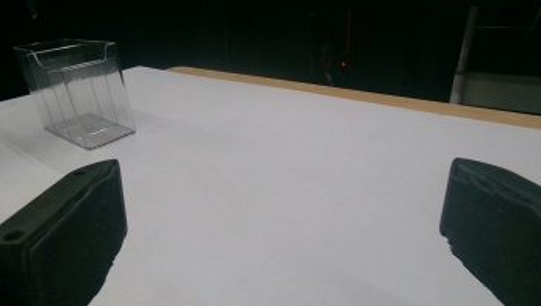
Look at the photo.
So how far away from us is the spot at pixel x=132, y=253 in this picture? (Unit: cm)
20.8 centimetres
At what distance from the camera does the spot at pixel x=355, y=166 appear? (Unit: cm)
29.3 centimetres
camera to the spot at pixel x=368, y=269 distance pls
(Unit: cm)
19.0 centimetres
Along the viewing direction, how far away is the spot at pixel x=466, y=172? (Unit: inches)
3.2 inches
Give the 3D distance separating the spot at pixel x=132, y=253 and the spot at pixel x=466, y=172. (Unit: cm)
19.2 centimetres
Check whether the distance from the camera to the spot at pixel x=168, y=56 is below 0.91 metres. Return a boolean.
False
